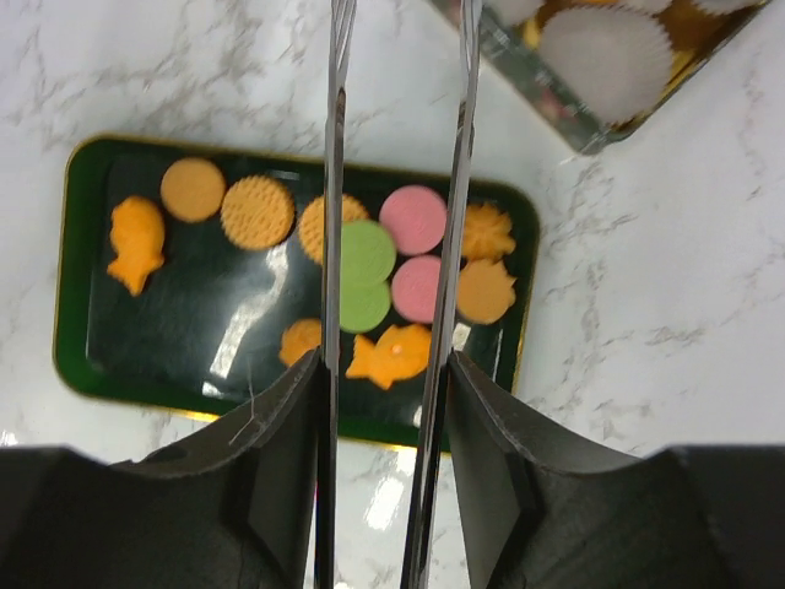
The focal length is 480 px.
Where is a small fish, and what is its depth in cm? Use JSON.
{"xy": [388, 361], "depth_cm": 31.9}
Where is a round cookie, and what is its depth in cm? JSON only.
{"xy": [191, 184], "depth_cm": 32.2}
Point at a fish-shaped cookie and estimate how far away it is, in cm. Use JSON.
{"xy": [137, 221], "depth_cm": 31.8}
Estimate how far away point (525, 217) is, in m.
0.307
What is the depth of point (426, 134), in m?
0.323
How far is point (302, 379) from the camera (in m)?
0.117
